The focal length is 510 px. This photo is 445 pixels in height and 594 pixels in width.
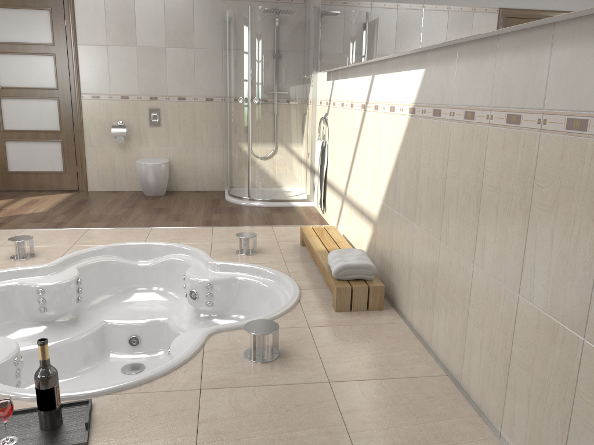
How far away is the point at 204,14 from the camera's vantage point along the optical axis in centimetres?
552

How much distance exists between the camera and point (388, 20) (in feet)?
8.45

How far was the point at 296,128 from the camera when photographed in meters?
5.08

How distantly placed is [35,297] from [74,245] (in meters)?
0.68

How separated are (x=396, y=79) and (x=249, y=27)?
2.58 m

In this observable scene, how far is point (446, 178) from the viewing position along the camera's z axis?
2.12m

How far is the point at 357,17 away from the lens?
3.17 metres

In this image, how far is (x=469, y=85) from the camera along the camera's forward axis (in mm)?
1917

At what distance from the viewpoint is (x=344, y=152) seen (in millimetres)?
3902

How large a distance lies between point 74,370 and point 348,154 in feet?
7.69

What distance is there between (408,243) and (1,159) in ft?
16.1

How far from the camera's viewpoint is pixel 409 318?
2.58 meters

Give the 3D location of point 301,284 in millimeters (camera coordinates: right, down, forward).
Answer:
(26, 372, 3067)

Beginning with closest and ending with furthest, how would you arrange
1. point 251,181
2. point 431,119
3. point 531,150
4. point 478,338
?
1. point 531,150
2. point 478,338
3. point 431,119
4. point 251,181

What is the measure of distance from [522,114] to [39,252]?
3229 millimetres

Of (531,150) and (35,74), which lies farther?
(35,74)

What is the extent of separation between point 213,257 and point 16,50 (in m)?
3.61

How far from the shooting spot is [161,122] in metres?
5.72

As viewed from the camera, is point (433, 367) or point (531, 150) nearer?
point (531, 150)

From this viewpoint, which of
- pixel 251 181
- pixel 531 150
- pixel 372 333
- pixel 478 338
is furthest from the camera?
pixel 251 181

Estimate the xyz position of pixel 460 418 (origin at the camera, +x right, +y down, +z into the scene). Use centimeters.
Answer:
(58, 69, 182)

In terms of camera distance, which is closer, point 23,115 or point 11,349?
point 11,349

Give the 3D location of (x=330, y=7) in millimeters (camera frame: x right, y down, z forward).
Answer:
(257, -1660, 3964)
